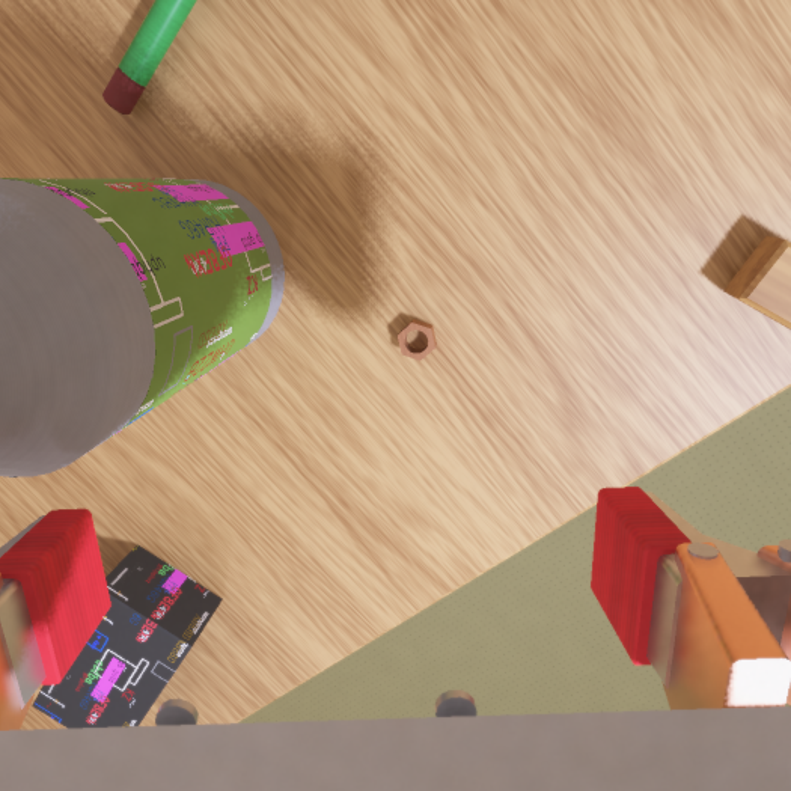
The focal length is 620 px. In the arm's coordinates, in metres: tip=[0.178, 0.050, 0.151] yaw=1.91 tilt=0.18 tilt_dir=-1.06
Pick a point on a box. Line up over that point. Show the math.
Box: at (131, 645)
Where the gripper would land: (410, 387)
Error right in the image ~ -0.121 m
Error up in the image ~ -0.109 m
Image right, in the arm's axes = (cos(yaw), sin(yaw)) = (cos(1.91), sin(1.91)) = (-0.333, 0.943)
Image up, in the arm's axes = (-sin(yaw), cos(yaw)) = (-0.943, -0.333)
Move = error right * image right + error up * image up = -0.121 * (-0.333, 0.943) + (-0.109) * (-0.943, -0.333) = (0.143, -0.078) m
Target = tip + move = (0.178, 0.050) + (0.143, -0.078) = (0.321, -0.028) m
Length of the move = sqrt(0.143**2 + (-0.078)**2) = 0.163 m
Lined up before moving (within 0.02 m)? 0.163 >= 0.02, so no
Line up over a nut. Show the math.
Nut: at (412, 350)
Where the gripper would land: (410, 387)
Error right in the image ~ 0.002 m
Error up in the image ~ 0.016 m
Image right, in the arm's axes = (cos(yaw), sin(yaw)) = (cos(1.91), sin(1.91)) = (-0.333, 0.943)
Image up, in the arm's axes = (-sin(yaw), cos(yaw)) = (-0.943, -0.333)
Move = error right * image right + error up * image up = 0.002 * (-0.333, 0.943) + 0.016 * (-0.943, -0.333) = (-0.016, -0.003) m
Target = tip + move = (0.178, 0.050) + (-0.016, -0.003) = (0.162, 0.047) m
Length of the move = sqrt((-0.016)**2 + (-0.003)**2) = 0.016 m
Lined up before moving (within 0.02 m)? 0.016 < 0.02, so yes
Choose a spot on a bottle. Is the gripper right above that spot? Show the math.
Bottle: at (91, 308)
Where the gripper would land: (410, 387)
Error right in the image ~ -0.050 m
Error up in the image ~ 0.055 m
Image right, in the arm's axes = (cos(yaw), sin(yaw)) = (cos(1.91), sin(1.91)) = (-0.333, 0.943)
Image up, in the arm's axes = (-sin(yaw), cos(yaw)) = (-0.943, -0.333)
Move = error right * image right + error up * image up = -0.050 * (-0.333, 0.943) + 0.055 * (-0.943, -0.333) = (-0.035, -0.065) m
Target = tip + move = (0.178, 0.050) + (-0.035, -0.065) = (0.143, -0.015) m
Length of the move = sqrt((-0.035)**2 + (-0.065)**2) = 0.074 m
Lined up (within 0.02 m)? 0.074 >= 0.02, so no
